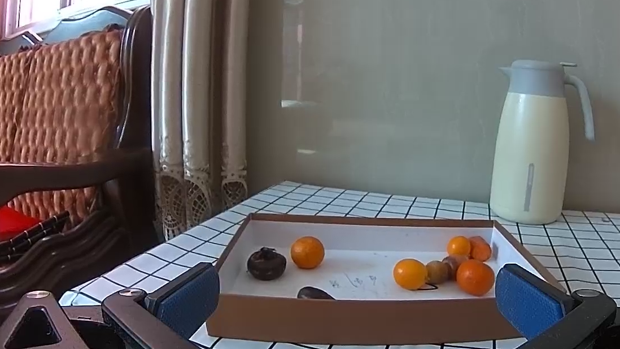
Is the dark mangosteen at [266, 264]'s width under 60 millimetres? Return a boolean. true
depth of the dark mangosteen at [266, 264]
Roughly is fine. 446 millimetres
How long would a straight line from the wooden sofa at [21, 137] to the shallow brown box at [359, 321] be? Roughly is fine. 1170 millimetres
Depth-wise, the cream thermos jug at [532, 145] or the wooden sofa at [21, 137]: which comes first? the cream thermos jug
